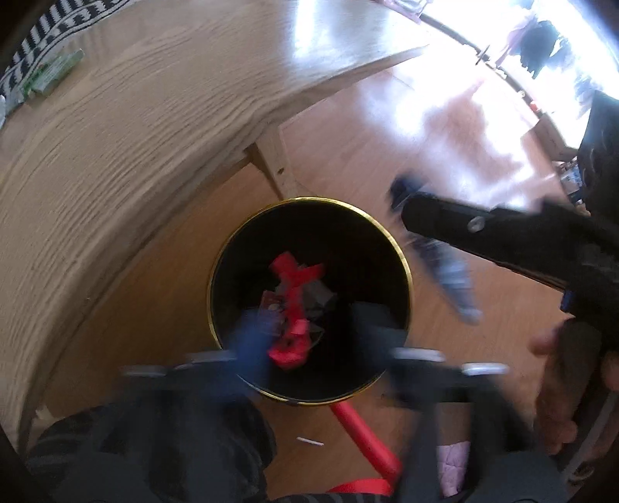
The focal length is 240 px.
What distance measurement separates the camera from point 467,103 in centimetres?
102.5

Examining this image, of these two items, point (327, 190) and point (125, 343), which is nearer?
point (125, 343)

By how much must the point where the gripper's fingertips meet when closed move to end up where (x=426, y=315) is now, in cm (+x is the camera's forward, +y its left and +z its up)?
(45.3, -31.6, -14.2)

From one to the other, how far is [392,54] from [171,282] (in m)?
0.568

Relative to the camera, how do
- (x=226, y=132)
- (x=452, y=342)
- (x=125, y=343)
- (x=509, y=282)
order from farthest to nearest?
(x=509, y=282) → (x=452, y=342) → (x=125, y=343) → (x=226, y=132)

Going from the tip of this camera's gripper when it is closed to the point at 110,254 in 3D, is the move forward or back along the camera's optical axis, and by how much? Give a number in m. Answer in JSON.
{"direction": "back", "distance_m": 0.070}

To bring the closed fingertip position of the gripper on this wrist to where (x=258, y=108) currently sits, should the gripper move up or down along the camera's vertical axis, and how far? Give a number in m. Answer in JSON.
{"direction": "up", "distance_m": 0.091}

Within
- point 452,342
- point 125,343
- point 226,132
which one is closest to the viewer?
point 226,132

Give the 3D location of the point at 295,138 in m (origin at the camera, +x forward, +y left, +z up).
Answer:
(0.653, 0.045, 0.335)

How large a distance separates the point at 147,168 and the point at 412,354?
11.1 cm

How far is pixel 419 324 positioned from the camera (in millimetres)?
576

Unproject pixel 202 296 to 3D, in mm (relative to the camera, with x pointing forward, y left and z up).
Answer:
(489, 243, -100)

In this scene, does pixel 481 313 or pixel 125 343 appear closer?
pixel 125 343

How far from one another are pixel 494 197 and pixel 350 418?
1014 millimetres

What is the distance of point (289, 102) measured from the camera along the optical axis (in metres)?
0.087

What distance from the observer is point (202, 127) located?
0.074 meters

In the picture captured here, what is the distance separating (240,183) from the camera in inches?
22.54

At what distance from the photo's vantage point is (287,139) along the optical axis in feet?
2.117

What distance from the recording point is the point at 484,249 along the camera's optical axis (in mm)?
81

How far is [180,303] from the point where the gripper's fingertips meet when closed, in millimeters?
461

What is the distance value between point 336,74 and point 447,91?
1.474 meters

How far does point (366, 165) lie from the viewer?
0.674 m

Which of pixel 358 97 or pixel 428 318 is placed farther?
pixel 358 97

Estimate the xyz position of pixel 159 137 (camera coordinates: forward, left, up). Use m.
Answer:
(0.071, 0.059, 0.044)

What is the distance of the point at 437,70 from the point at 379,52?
1673 millimetres

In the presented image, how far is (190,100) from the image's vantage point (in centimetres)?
7.8

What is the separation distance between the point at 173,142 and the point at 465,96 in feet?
5.732
